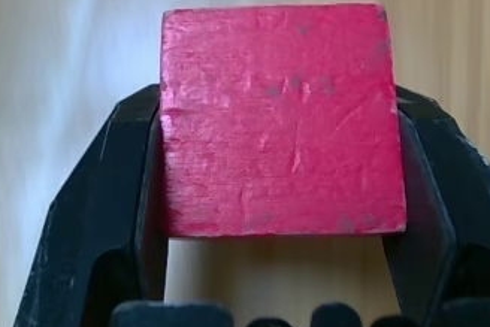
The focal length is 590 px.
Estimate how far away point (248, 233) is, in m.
0.10
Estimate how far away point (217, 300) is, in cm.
14.0
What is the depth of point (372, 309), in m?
0.14
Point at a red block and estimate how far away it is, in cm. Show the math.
Pixel: (281, 123)
Endpoints: (162, 126), (396, 117)
Apparent size = √((396 − 162)² + (126 − 117)²) = 234 px
Physical size ≈ 4.3 cm
Distance = focal length × physical size / apparent size = 590 × 4.3 / 234 = 10.8 cm
